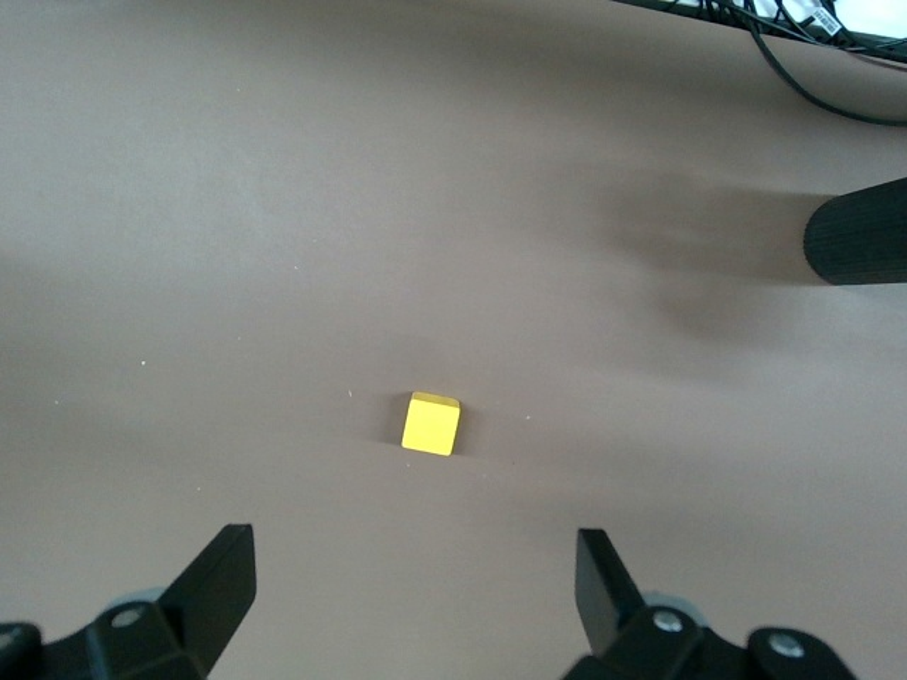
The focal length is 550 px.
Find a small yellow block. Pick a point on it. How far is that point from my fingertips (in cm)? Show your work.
Where the fingertips would meet: at (420, 541), depth ≈ 16.4 cm
Small yellow block: at (432, 417), depth ≈ 53.8 cm
Ahead = object depth − fingertip depth = 53.8 − 16.4 = 37.4 cm
Right of the fingertips ≈ -1.3 cm
Down from the fingertips ≈ 1.4 cm
Straight-line distance = √(ahead² + right² + down²) = √(37.4² + (-1.3)² + 1.4²) = 37.4 cm
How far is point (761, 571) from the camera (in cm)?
61.0
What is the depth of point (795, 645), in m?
0.094
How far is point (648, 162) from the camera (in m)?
0.569
